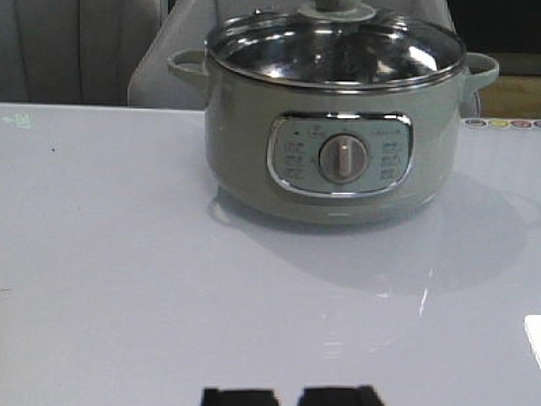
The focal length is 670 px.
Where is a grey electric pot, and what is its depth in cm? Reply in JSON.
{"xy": [332, 97], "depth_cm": 52.9}
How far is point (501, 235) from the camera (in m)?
0.620
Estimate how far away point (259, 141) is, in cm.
56.6
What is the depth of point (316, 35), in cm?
60.1
